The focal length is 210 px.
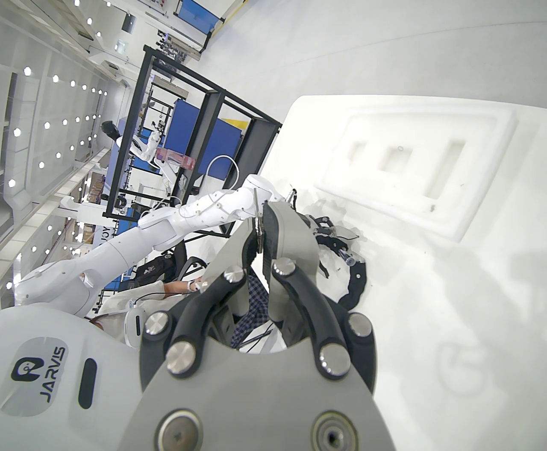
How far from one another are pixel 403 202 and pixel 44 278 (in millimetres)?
684

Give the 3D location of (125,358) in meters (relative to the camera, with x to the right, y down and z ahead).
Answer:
(-0.241, 0.244, 0.329)

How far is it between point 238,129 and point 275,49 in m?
1.114

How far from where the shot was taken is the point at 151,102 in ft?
12.404

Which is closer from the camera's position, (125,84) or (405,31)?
(405,31)

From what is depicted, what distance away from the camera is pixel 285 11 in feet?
7.583

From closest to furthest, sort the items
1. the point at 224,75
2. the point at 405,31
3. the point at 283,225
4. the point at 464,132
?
the point at 283,225
the point at 464,132
the point at 405,31
the point at 224,75

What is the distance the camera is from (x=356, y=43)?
134.6 cm

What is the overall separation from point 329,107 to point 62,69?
654.7 cm

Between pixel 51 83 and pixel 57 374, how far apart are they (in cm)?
640.7

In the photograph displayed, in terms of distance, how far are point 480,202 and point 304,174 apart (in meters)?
0.404

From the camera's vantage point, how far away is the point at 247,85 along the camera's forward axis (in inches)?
105.39

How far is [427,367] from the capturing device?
29.2 cm

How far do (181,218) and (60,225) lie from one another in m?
6.727

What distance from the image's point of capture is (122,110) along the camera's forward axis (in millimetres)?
5386

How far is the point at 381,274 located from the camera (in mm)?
383

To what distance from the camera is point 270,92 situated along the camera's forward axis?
2132 mm

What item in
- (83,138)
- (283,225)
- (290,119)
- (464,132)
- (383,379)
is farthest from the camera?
(83,138)

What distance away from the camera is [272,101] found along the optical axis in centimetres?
204.8

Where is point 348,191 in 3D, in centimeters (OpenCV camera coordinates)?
(18.0, -5.4, 44.4)

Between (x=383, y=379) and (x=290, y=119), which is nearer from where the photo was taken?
(x=383, y=379)

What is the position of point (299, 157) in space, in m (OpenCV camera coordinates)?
(0.104, -0.186, 0.641)

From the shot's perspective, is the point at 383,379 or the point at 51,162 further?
the point at 51,162
